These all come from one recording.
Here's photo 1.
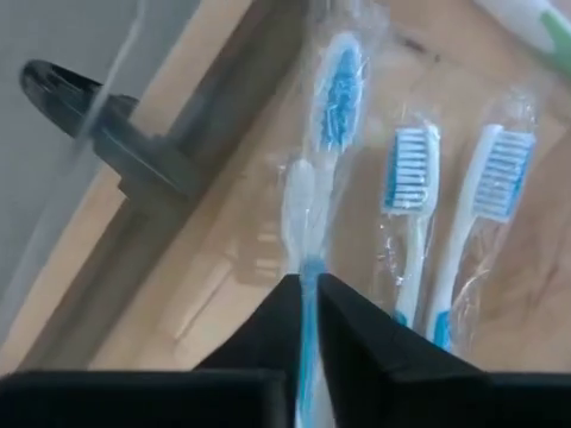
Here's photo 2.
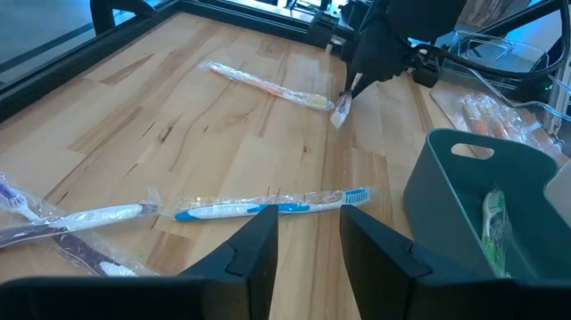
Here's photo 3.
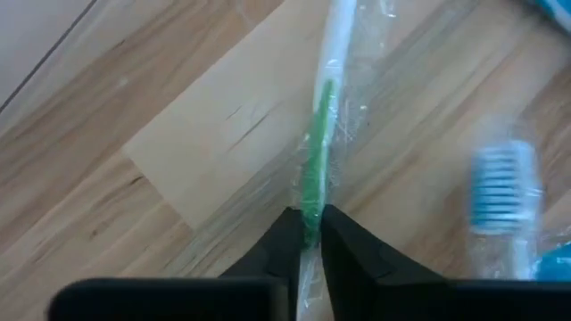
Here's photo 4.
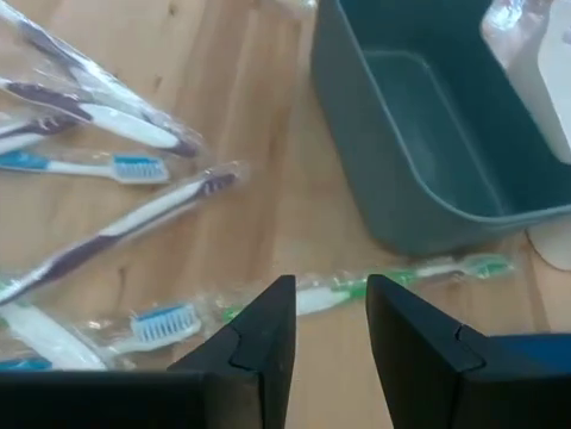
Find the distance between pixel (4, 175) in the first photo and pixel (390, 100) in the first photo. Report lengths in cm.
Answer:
18.0
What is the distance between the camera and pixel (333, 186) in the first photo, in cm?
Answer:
14.0
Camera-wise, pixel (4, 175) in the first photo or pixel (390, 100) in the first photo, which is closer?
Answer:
pixel (390, 100) in the first photo
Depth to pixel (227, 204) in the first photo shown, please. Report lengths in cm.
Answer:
15.4
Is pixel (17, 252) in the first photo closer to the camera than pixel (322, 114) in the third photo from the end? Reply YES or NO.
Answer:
YES.
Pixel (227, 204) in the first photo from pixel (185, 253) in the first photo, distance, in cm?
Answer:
2.8
